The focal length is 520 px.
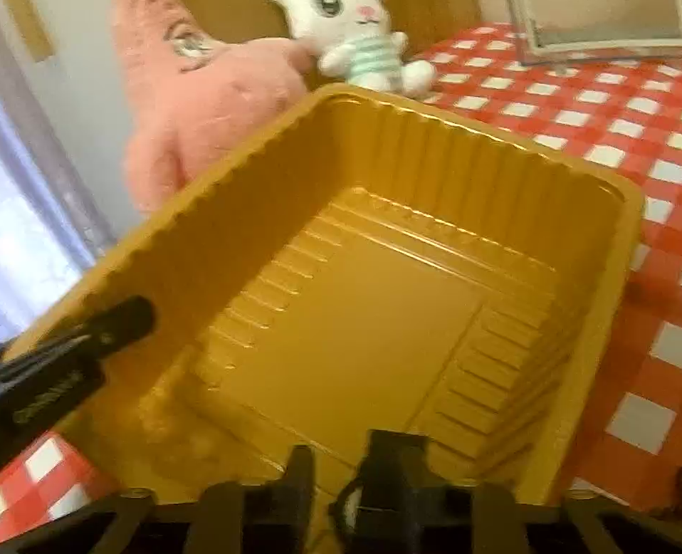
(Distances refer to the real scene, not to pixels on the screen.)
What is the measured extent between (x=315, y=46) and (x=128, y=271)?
0.337m

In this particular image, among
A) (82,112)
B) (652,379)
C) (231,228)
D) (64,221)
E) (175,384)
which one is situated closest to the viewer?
(652,379)

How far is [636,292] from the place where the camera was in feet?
0.890

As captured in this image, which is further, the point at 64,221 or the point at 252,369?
the point at 64,221

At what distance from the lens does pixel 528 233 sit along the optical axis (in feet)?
1.023

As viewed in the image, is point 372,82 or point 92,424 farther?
point 372,82

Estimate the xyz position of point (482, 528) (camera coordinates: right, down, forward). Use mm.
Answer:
(22, 38, 73)

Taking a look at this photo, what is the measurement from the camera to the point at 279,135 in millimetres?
306

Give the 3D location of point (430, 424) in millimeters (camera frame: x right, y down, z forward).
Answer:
(42, 69, 243)

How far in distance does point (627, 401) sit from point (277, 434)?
0.560 ft

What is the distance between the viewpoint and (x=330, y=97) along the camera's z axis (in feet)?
1.088

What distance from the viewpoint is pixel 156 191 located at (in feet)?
1.246

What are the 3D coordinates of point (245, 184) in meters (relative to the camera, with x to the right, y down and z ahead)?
(-0.053, -0.052, 0.294)

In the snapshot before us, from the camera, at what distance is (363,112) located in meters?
0.337

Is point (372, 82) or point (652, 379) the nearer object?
point (652, 379)

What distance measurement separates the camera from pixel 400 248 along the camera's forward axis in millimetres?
328

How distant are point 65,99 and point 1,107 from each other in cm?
39.2

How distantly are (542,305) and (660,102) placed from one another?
0.997ft

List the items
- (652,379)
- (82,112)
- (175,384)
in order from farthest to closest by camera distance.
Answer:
(82,112) > (175,384) > (652,379)

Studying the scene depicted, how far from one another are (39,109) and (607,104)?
1.117 metres

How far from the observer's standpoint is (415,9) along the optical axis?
64.6cm

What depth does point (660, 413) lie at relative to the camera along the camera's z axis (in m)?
0.212

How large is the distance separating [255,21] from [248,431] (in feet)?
1.423
